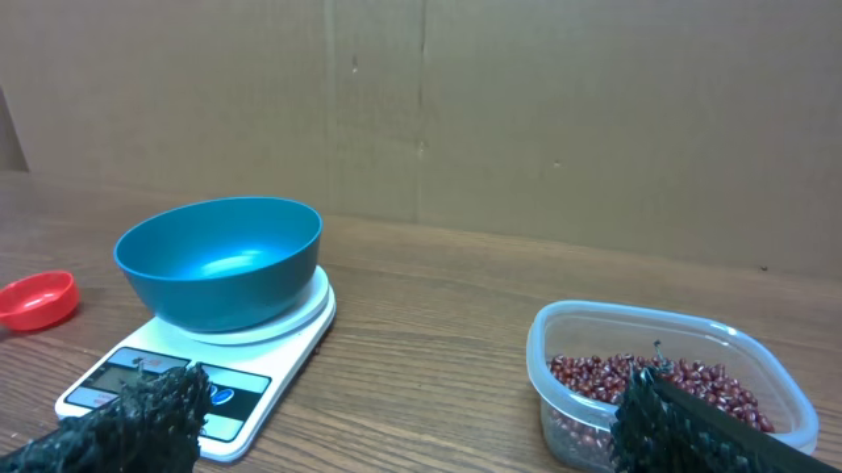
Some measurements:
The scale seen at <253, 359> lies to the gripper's left.
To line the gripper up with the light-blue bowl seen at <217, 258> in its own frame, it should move 21cm to the left and 13cm down.
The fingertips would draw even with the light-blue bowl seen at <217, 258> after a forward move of 31cm.
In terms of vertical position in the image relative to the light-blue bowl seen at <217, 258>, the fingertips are further down.
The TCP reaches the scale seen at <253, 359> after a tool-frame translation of 13cm to the left, 16cm down and 19cm forward.
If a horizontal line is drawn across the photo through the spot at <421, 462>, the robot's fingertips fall above it.
